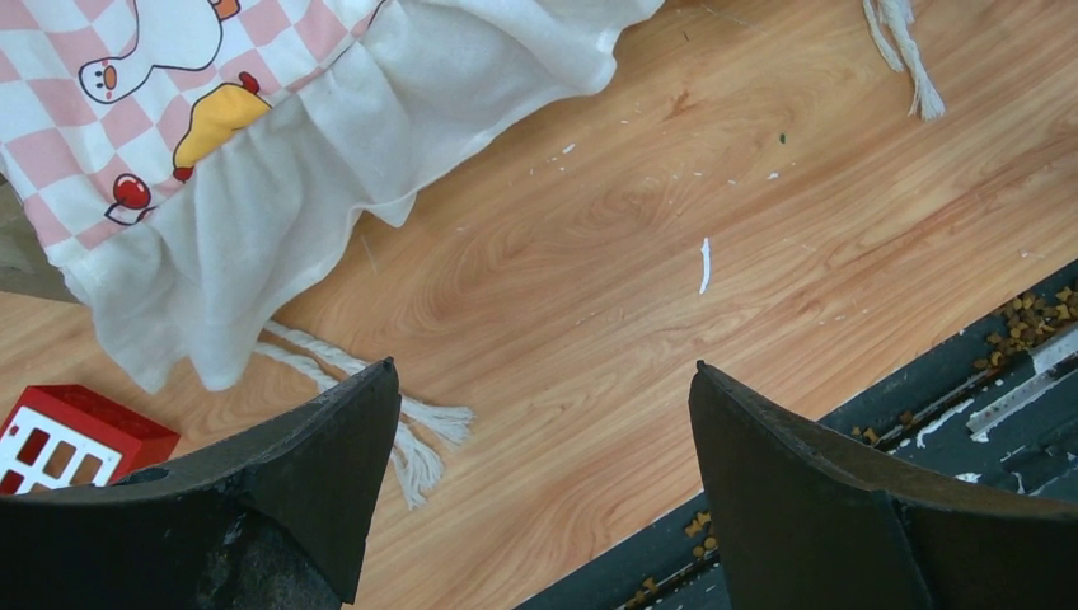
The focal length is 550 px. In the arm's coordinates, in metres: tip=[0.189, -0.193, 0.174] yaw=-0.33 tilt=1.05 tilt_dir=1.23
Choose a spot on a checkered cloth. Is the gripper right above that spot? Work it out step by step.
Checkered cloth: at (80, 140)
Spot straight below the gripper: (533, 387)
Offset right in the picture ≈ -0.161 m
Offset up in the picture ≈ 0.079 m
Picture right, in the arm's axes = (cos(yaw), sin(yaw)) = (cos(-0.33), sin(-0.33)) = (0.946, -0.324)
Picture up, in the arm's axes = (-sin(yaw), cos(yaw)) = (0.324, 0.946)
Move = offset right * picture right + offset up * picture up = -0.161 * (0.946, -0.324) + 0.079 * (0.324, 0.946) = (-0.127, 0.127) m
New position = tip + move = (0.189, -0.193) + (-0.127, 0.127) = (0.062, -0.066) m
Length of the move = sqrt((-0.127)^2 + 0.127^2) = 0.180 m
Lined up (within 0.02 m)? 0.180 >= 0.02, so no
